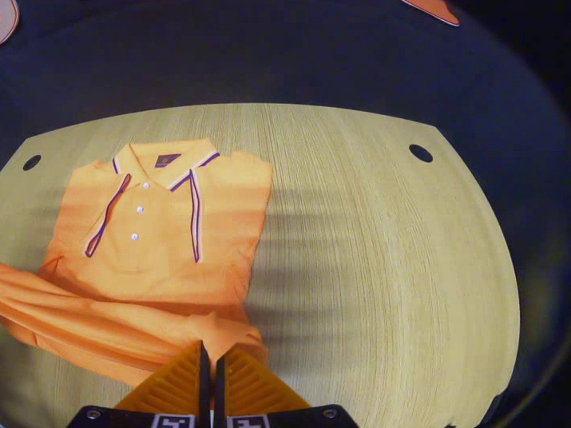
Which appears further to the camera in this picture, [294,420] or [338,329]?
[338,329]

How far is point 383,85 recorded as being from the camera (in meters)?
0.469

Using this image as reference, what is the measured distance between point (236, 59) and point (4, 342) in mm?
647

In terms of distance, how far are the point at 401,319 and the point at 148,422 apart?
0.918 feet

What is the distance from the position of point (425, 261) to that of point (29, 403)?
1.782 ft

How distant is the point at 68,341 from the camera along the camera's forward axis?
11.8 cm

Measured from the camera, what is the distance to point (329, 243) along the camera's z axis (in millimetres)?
307

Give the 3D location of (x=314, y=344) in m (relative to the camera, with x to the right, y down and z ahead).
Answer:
(0.038, 0.144, 0.227)

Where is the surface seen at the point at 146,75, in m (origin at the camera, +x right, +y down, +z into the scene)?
(-0.246, -0.332, 0.392)

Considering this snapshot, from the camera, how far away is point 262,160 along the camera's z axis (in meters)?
0.382

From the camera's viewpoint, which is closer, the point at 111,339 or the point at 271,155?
the point at 111,339

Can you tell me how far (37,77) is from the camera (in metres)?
0.281

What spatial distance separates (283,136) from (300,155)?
0.201 ft

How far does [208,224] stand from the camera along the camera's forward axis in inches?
11.64

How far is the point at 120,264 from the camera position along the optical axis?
0.794ft

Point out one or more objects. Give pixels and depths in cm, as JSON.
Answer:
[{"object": "shirt", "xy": [151, 242], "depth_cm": 26.9}]

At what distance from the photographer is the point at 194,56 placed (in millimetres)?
377

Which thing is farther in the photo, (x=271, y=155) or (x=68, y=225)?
(x=271, y=155)
